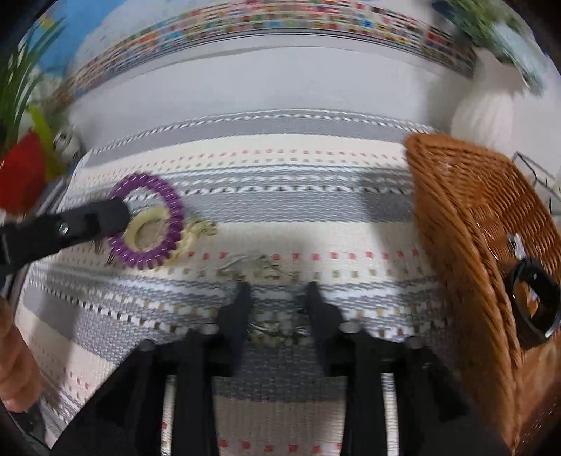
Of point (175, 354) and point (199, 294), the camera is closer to point (175, 354).
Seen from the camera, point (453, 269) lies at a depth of 9 cm.
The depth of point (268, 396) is 9 cm.
